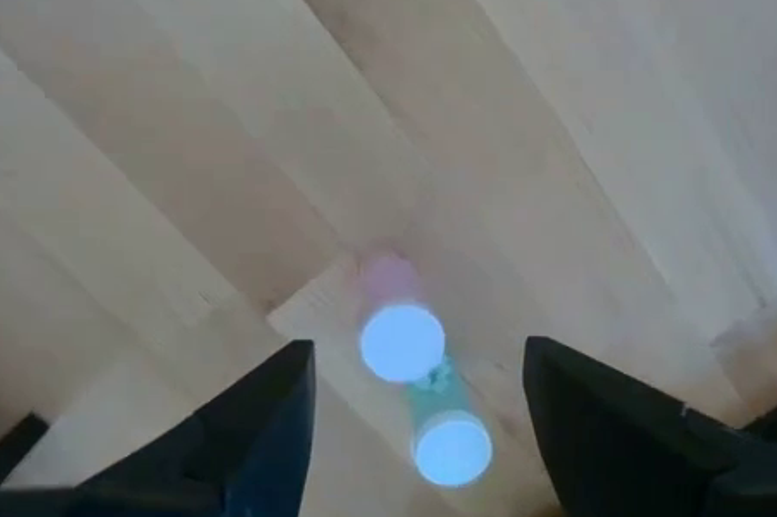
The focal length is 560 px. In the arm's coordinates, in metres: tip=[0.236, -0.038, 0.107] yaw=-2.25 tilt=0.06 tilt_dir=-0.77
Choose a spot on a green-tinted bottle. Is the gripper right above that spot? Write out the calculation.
Green-tinted bottle: at (450, 442)
Going straight down, the gripper lands at: (398, 225)
Error right in the image ≈ 0.015 m
Error up in the image ≈ -0.060 m
Image right, in the arm's axes = (cos(yaw), sin(yaw)) = (cos(-2.25), sin(-2.25)) = (-0.628, -0.778)
Image up, in the arm's axes = (-sin(yaw), cos(yaw)) = (0.778, -0.628)
Move = error right × image right + error up × image up = 0.015 × (-0.628, -0.778) + (-0.060) × (0.778, -0.628) = (-0.056, 0.026) m
Goal = tip + move = (0.236, -0.038) + (-0.056, 0.026) = (0.180, -0.012) m
Length of the move = √((-0.056)² + 0.026²) = 0.062 m
Lined up (within 0.02 m)? 0.062 ≥ 0.02, so no
